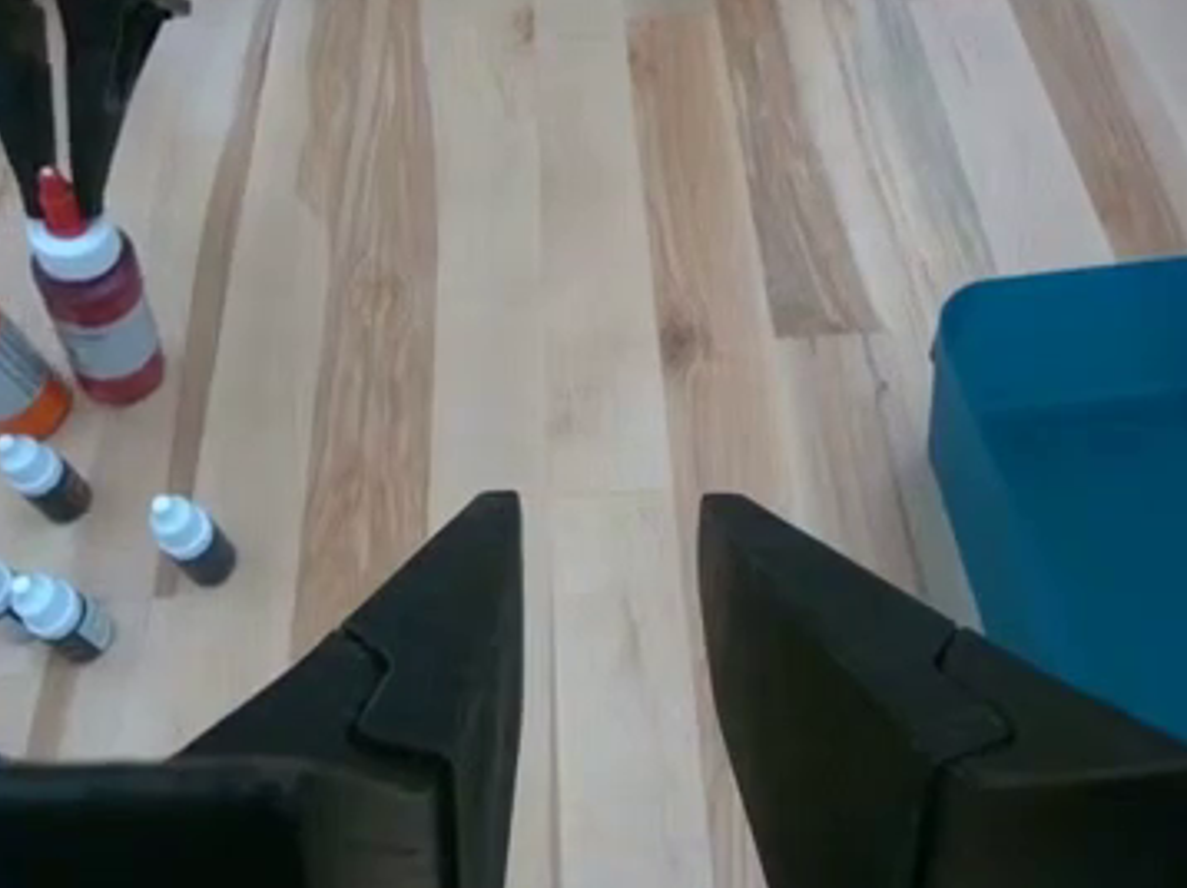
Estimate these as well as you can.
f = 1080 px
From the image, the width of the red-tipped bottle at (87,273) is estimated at 3.4 cm.
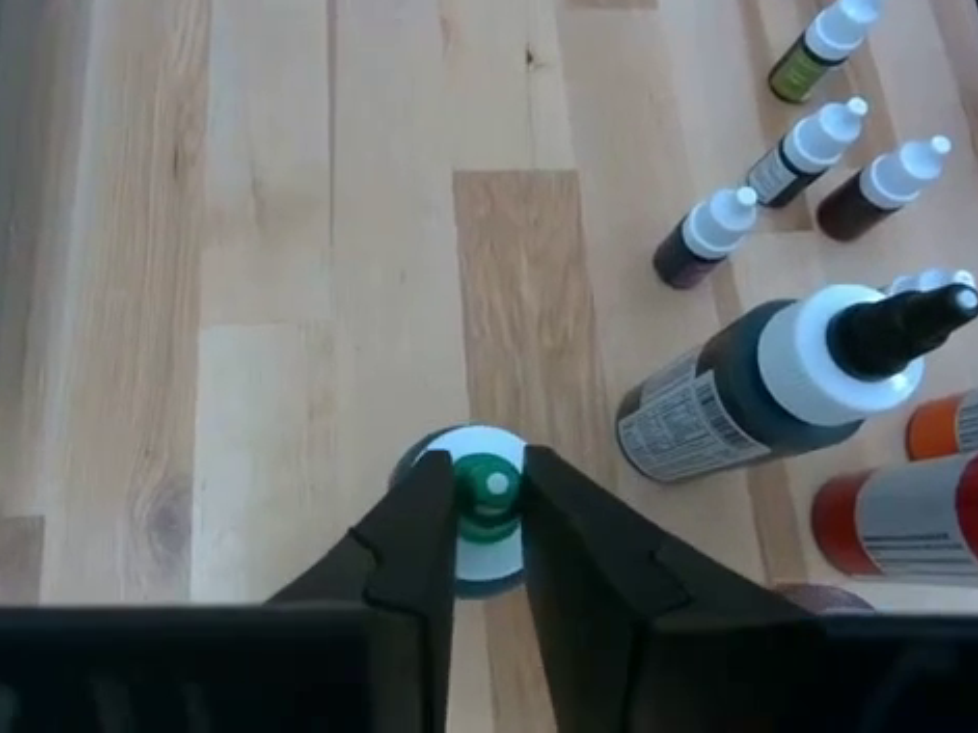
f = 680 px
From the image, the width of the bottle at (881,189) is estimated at 1.7 cm.
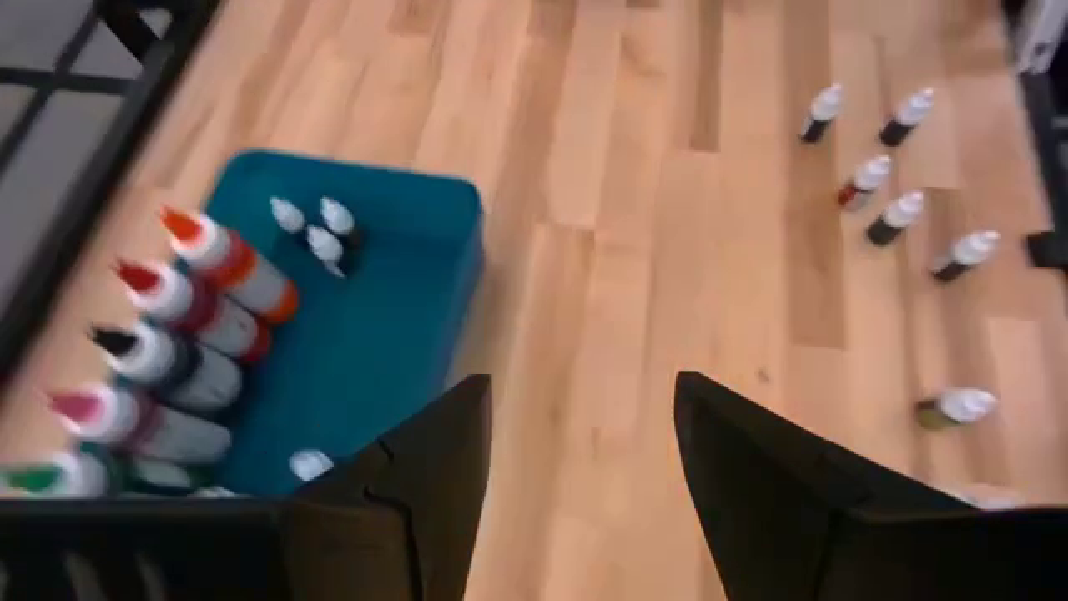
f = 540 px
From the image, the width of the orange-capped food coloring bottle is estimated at 3.1 cm.
